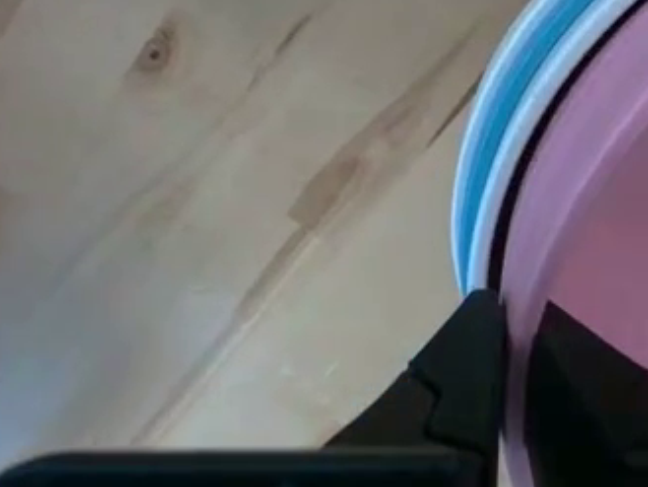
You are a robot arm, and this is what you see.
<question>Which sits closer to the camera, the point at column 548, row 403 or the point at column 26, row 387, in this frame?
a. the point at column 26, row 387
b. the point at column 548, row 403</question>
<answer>b</answer>
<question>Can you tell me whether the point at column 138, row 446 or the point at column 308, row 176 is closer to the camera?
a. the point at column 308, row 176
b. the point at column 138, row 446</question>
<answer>a</answer>
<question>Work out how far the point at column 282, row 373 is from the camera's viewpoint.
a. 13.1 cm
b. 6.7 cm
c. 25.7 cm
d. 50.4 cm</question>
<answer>c</answer>
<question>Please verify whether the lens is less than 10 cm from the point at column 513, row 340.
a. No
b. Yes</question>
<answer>b</answer>
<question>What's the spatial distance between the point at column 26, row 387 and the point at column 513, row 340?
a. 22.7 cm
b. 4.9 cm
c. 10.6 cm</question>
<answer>a</answer>
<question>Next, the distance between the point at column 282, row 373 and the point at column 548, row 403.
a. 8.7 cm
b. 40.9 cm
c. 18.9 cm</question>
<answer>c</answer>
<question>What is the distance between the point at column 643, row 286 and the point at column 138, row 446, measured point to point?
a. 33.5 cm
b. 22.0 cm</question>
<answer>b</answer>
